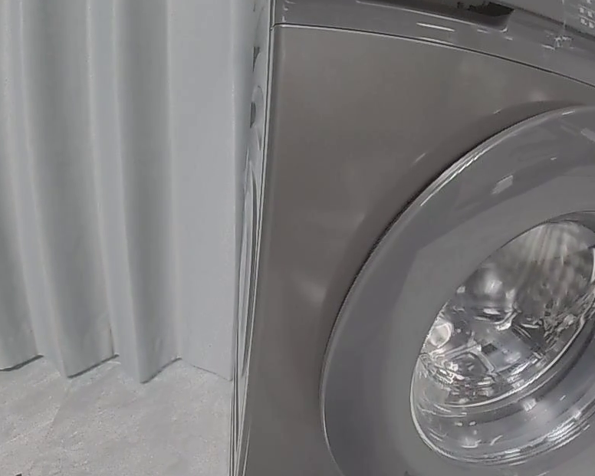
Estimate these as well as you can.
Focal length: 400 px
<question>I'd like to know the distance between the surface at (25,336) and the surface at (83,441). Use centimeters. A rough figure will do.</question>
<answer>35cm</answer>
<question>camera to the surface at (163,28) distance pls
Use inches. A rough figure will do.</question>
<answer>28in</answer>
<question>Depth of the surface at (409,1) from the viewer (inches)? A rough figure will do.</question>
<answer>10in</answer>
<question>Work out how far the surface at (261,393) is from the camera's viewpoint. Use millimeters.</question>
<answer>359mm</answer>
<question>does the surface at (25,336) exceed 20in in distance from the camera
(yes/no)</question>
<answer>yes</answer>
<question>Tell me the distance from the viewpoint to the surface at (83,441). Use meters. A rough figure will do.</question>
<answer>0.68m</answer>
